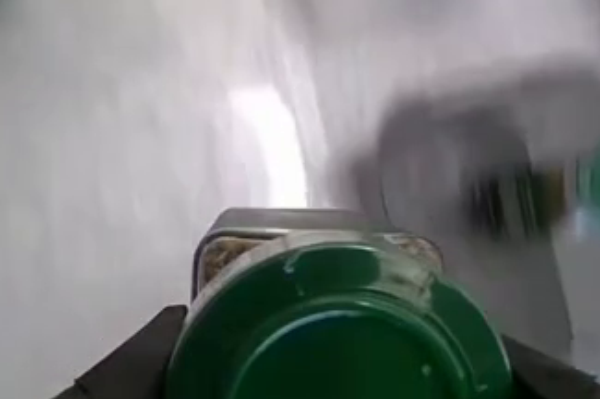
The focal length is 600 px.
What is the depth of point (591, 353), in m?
0.40
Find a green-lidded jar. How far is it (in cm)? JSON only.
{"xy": [338, 377], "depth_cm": 7.6}
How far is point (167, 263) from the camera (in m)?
0.38
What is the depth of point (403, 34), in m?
0.40
